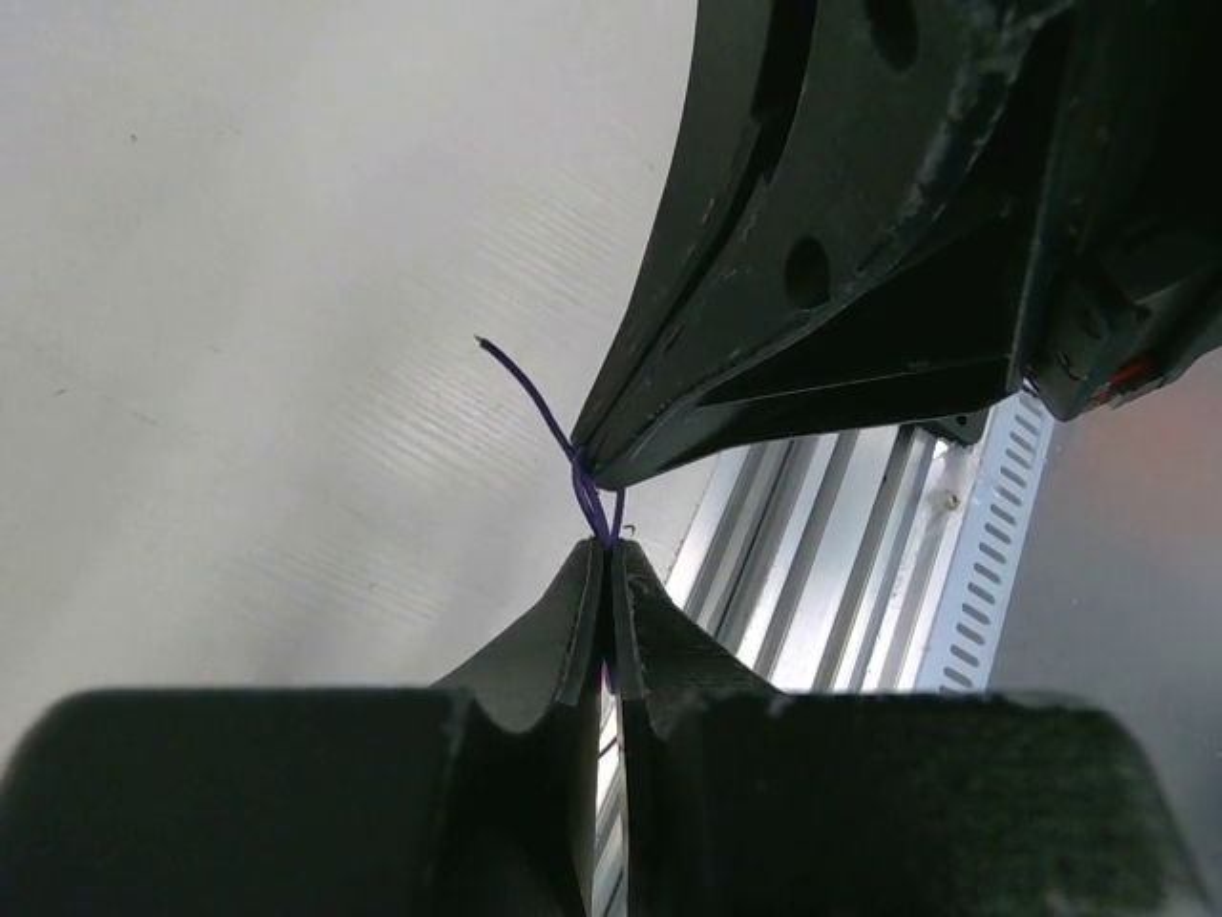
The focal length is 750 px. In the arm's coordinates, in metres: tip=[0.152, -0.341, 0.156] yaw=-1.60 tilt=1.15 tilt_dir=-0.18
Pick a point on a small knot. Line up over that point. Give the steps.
Small knot: at (587, 486)
Spot straight below the gripper: (490, 601)
Gap right in the picture ≈ -0.003 m
Gap up in the picture ≈ 0.015 m
Picture right, in the arm's axes = (cos(yaw), sin(yaw)) = (cos(-1.60), sin(-1.60)) = (-0.029, -1.000)
Picture up, in the arm's axes = (-sin(yaw), cos(yaw)) = (1.000, -0.029)
Move = gap right · picture right + gap up · picture up = -0.003 · (-0.029, -1.000) + 0.015 · (1.000, -0.029) = (0.015, 0.003) m
New position = tip + move = (0.152, -0.341) + (0.015, 0.003) = (0.167, -0.338) m
Length of the move = √(0.015² + 0.003²) = 0.015 m
Lined up before the move (within 0.02 m)? 0.015 < 0.02, so yes
